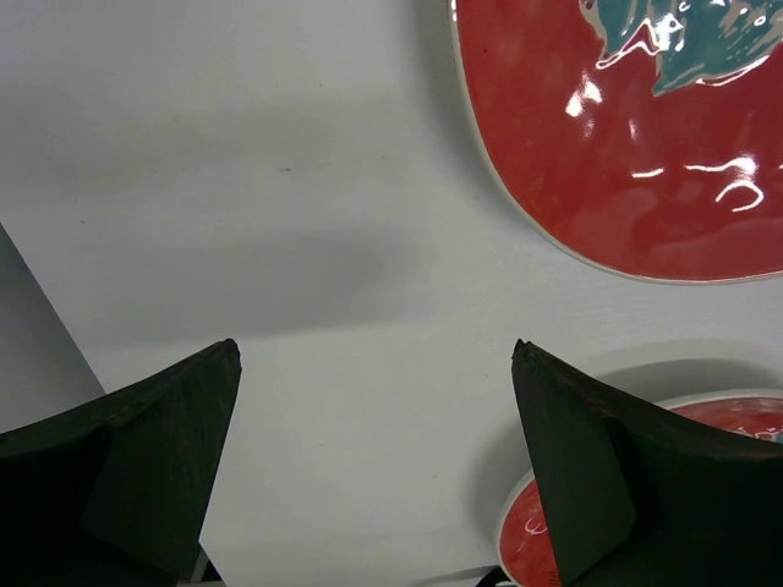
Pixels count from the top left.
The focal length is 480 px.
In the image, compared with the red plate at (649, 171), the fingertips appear lower.
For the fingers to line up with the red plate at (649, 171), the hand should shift 101 millimeters to the right.
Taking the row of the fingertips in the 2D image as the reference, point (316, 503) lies below it.
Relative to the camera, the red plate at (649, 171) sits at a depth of 176 millimeters.
